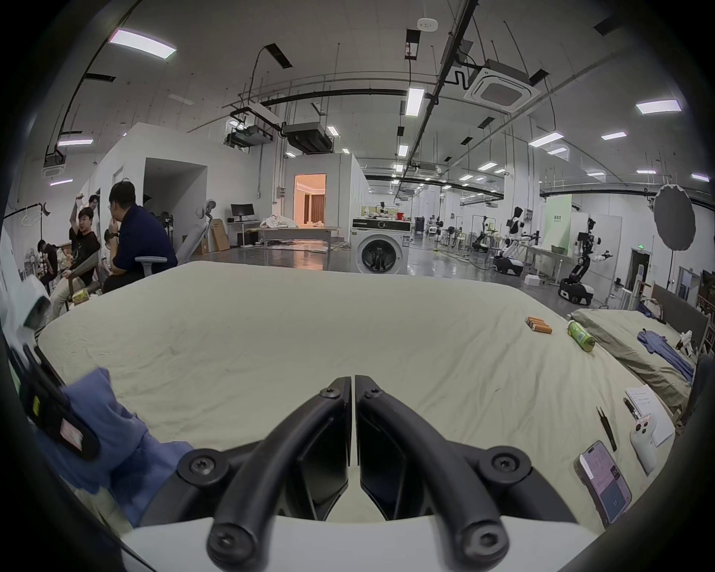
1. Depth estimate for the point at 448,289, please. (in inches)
33.6 in
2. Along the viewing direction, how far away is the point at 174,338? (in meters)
0.381 m
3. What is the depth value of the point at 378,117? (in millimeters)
6472 mm
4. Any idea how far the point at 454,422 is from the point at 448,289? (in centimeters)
67.8 cm
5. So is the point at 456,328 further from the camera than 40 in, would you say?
no
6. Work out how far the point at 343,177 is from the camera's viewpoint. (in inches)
247.2 in
